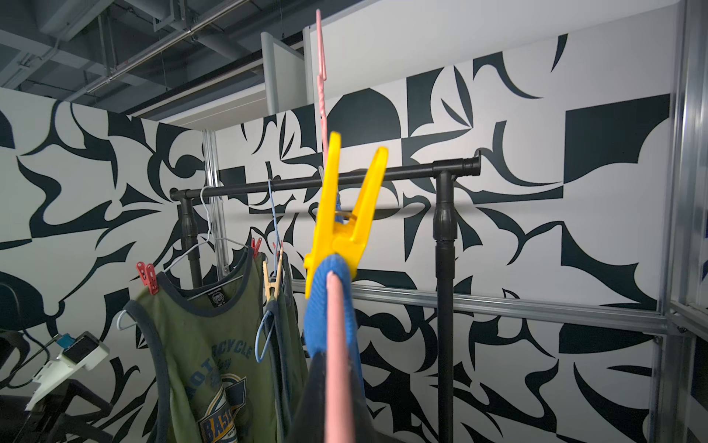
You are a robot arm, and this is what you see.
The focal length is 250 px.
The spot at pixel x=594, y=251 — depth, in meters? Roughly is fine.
0.50 meters
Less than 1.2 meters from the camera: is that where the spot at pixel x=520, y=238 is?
yes
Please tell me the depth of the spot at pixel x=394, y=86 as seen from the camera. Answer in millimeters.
626 millimeters
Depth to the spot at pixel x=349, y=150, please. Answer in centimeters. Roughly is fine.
70 centimeters
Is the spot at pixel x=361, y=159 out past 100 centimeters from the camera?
no
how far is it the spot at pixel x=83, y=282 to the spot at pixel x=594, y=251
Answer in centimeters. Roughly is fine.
118 centimeters
